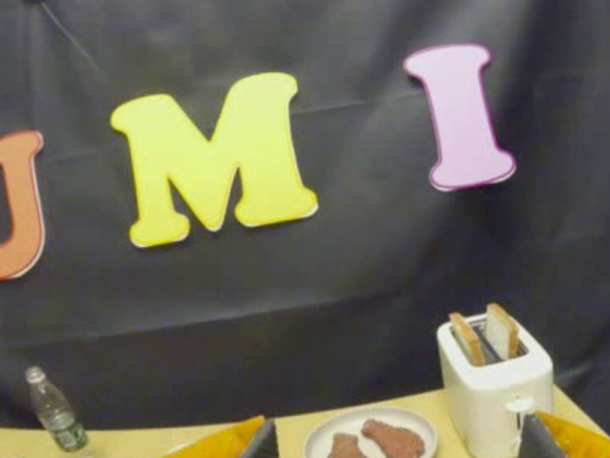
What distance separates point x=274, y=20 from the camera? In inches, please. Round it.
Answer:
34 in.
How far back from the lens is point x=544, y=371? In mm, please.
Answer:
518 mm.
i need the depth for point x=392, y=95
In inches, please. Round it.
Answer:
35 in.
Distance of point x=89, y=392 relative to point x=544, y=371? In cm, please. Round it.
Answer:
87 cm.
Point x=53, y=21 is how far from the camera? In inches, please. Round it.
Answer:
33 in.
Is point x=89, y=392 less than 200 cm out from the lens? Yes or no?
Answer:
Yes.
